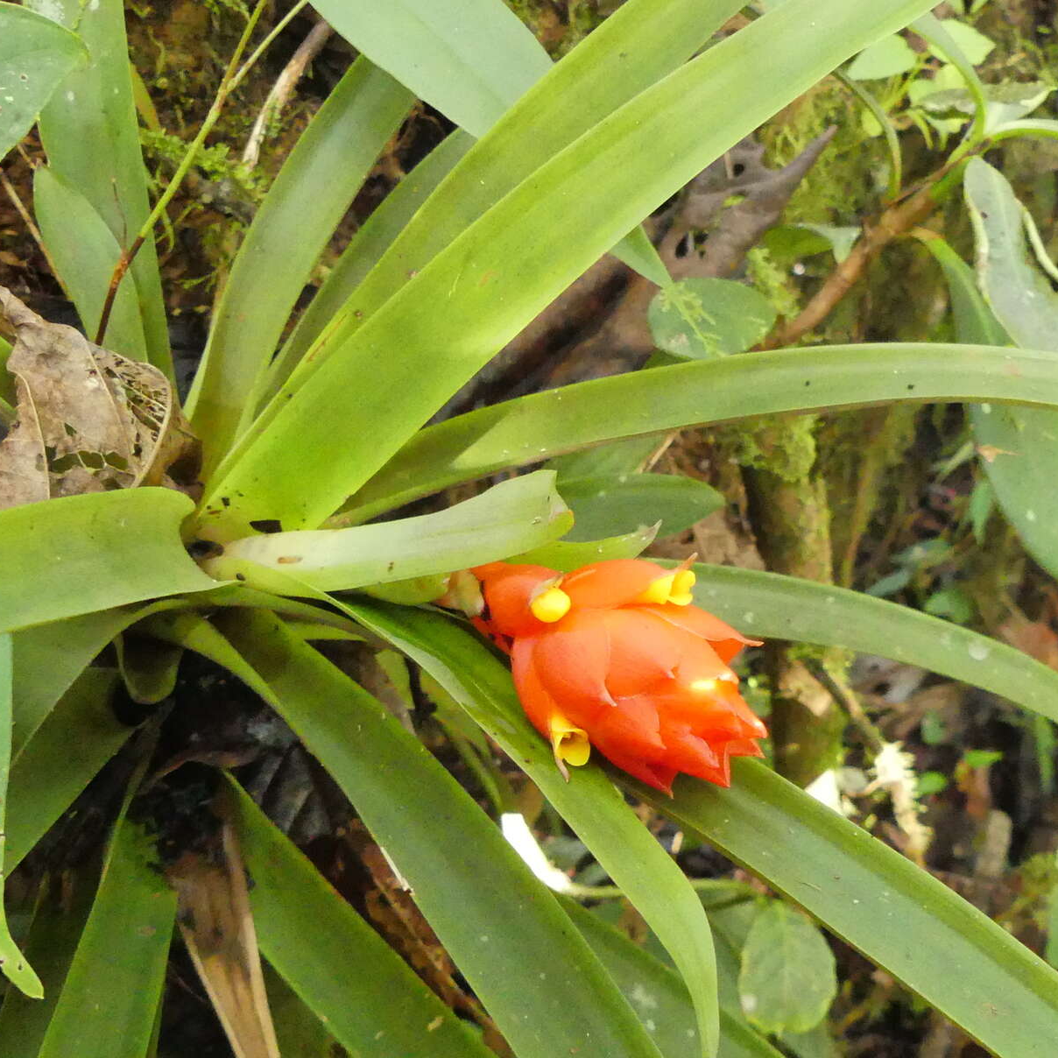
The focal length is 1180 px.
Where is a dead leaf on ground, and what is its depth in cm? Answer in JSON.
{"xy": [71, 417], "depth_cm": 32.2}
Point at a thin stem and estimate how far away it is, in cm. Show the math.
Position in the image: (285, 88)
Endpoints: (240, 162), (324, 20)
Span in the image = √((324 - 240)² + (162 - 20)²) = 165 px
Real span ≈ 5.8 cm
Depth = focal length × real span / span in the image = 1180 × 5.8 / 165 = 41.5 cm
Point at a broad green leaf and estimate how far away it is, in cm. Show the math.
Position in the image: (570, 802)
Endpoints: (401, 609), (717, 1054)
Span in the image = √((717 - 401)² + (1054 - 609)²) = 546 px
Real span ≈ 12.8 cm
Depth = focal length × real span / span in the image = 1180 × 12.8 / 546 = 27.7 cm
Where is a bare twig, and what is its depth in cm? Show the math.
Position in the image: (855, 264)
Endpoints: (772, 349), (932, 183)
Span in the image = √((932 - 772)² + (349 - 183)²) = 231 px
Real span ≈ 9.5 cm
Depth = focal length × real span / span in the image = 1180 × 9.5 / 231 = 48.5 cm
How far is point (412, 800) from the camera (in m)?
0.323
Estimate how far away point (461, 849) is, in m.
0.319
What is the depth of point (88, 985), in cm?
32.1
